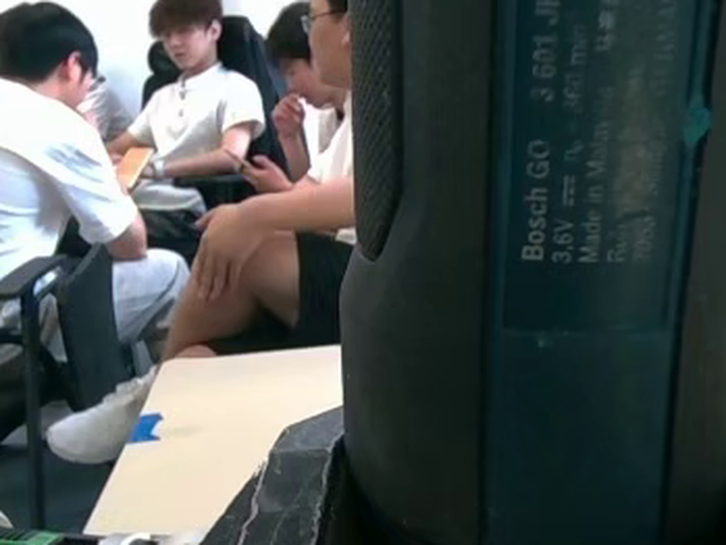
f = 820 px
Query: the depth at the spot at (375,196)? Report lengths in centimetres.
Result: Measured from the camera, the spot at (375,196) is 6.5 centimetres away.
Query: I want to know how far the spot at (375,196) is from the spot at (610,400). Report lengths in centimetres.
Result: As the crow flies, the spot at (375,196) to the spot at (610,400) is 2.4 centimetres.
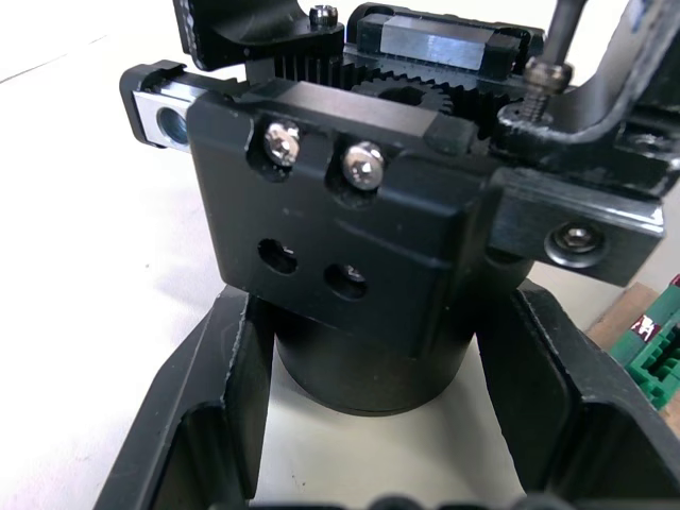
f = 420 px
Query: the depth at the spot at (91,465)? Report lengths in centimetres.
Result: Measured from the camera, the spot at (91,465) is 8.5 centimetres away.
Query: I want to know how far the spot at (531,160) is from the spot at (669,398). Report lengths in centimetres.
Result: As the crow flies, the spot at (531,160) to the spot at (669,398) is 6.3 centimetres.
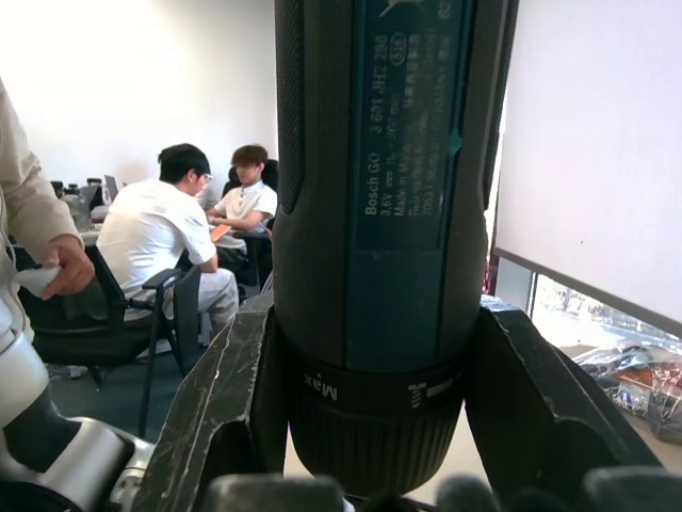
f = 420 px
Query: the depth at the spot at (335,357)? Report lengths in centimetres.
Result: Measured from the camera, the spot at (335,357) is 7.0 centimetres away.
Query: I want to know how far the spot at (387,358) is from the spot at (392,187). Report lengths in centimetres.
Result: As the crow flies, the spot at (387,358) to the spot at (392,187) is 2.8 centimetres.
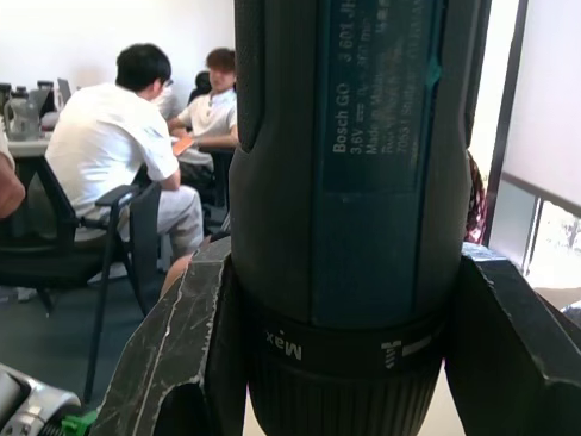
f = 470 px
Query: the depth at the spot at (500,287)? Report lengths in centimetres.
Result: Measured from the camera, the spot at (500,287) is 6.9 centimetres away.
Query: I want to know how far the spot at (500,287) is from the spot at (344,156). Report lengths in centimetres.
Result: As the crow flies, the spot at (500,287) to the spot at (344,156) is 3.2 centimetres.
